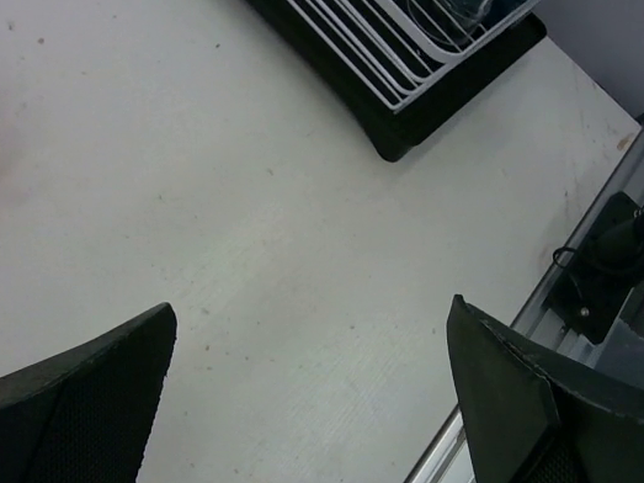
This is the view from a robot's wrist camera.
Q: Relative to the point at <352, 457>, how far back does the point at <165, 48> sit? Answer in a sentence.
A: It's 8.8 cm deeper.
Q: Compute the depth of the point at <197, 329> in camera coordinates. Tell me briefly.
A: About 38.2 cm.
Q: What's the range from the camera to the point at <234, 365>? Answer in a sentence.
A: Its depth is about 38.0 cm.
Q: At what distance from the camera does the point at <271, 260> appear? Tell me briefly.
A: Somewhere near 42.1 cm.
